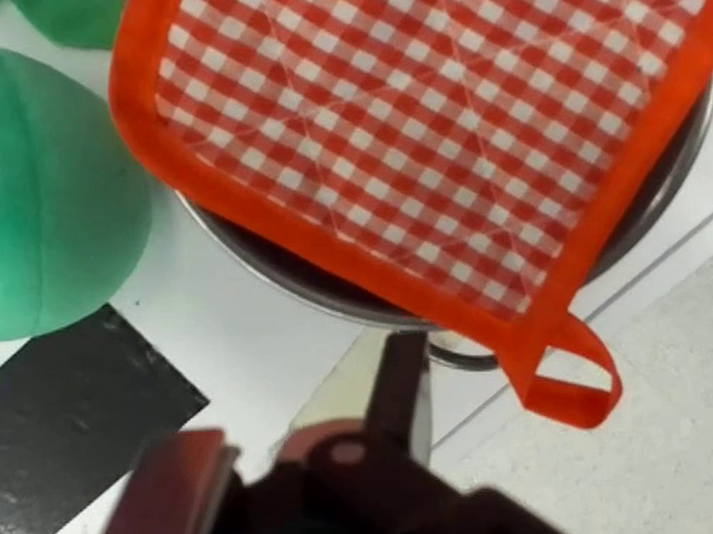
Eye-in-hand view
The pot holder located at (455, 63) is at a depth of 18.3 centimetres.
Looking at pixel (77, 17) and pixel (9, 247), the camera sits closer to pixel (9, 247).
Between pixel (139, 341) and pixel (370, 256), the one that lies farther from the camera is pixel (139, 341).
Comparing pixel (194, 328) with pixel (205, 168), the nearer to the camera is pixel (205, 168).
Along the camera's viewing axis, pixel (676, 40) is 17.3 centimetres out.
